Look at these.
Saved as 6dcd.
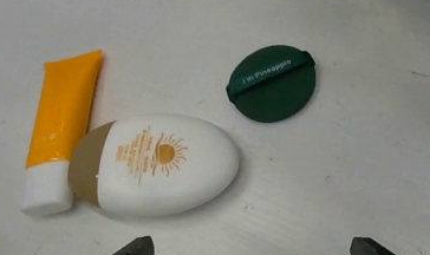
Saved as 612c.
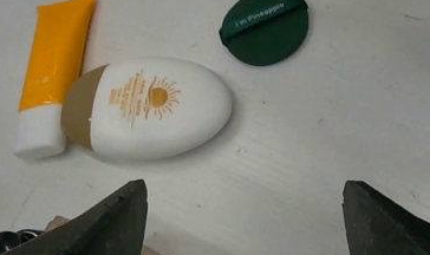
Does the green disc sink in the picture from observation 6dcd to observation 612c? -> No
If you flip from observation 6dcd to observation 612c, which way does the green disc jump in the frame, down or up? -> Up
